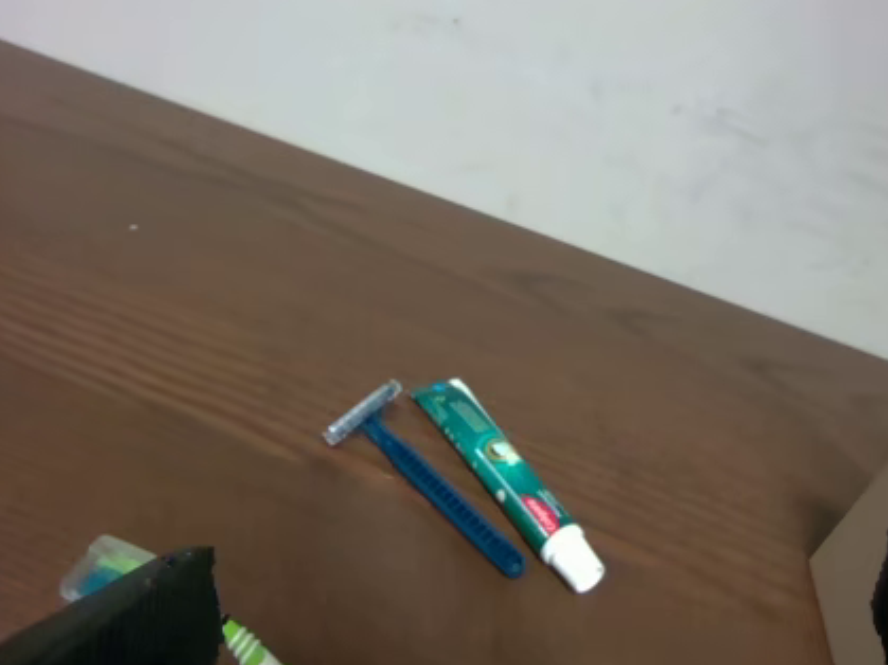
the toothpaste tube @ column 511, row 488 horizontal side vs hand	Left
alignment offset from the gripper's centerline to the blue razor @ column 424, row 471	Left by 5.3 cm, down by 13.1 cm
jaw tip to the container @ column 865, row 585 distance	4.3 cm
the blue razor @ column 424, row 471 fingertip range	24.1 cm
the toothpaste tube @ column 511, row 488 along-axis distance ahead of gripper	18.9 cm
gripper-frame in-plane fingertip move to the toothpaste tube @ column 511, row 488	Left by 1.1 cm, down by 13.5 cm
